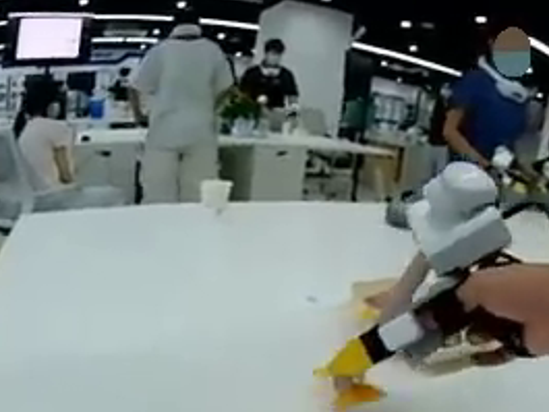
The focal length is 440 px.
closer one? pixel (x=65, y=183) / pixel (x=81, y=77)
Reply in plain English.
Should be pixel (x=65, y=183).
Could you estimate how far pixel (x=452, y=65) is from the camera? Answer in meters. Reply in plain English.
The camera is 5.84 m from pixel (x=452, y=65).
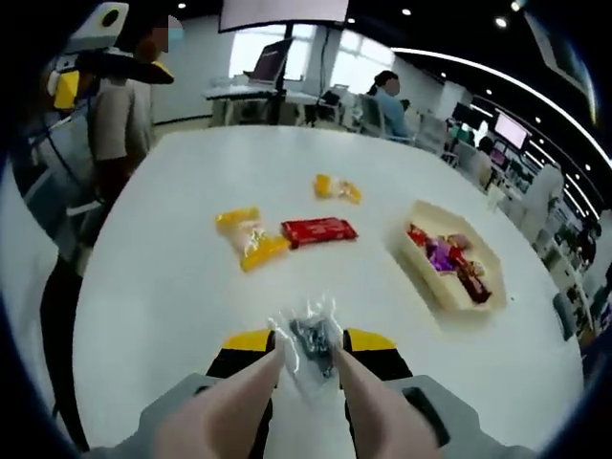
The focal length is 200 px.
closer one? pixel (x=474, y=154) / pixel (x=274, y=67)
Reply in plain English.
Should be pixel (x=274, y=67).
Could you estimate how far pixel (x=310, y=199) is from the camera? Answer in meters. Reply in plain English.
The camera is 0.29 m from pixel (x=310, y=199).
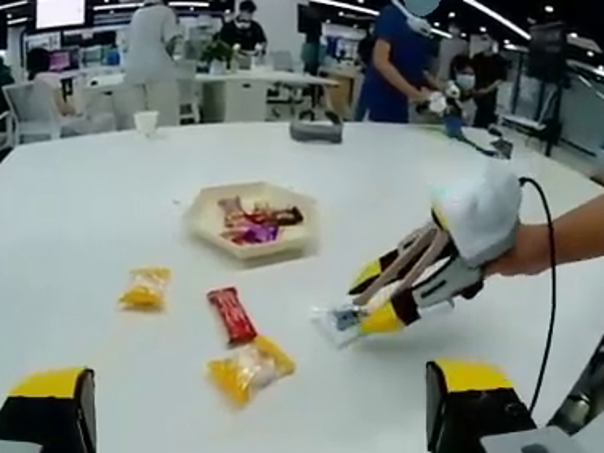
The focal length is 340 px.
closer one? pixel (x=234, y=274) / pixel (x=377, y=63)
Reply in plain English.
Should be pixel (x=234, y=274).
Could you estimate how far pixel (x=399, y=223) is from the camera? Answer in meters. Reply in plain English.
The camera is 0.61 m from pixel (x=399, y=223).
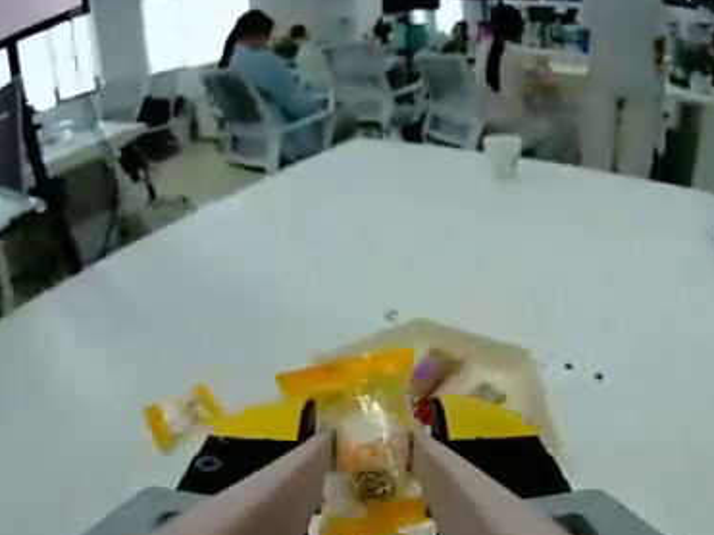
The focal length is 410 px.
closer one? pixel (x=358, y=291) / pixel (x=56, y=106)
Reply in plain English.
Should be pixel (x=358, y=291).
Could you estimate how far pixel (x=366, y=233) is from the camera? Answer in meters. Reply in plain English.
The camera is 0.62 m from pixel (x=366, y=233).
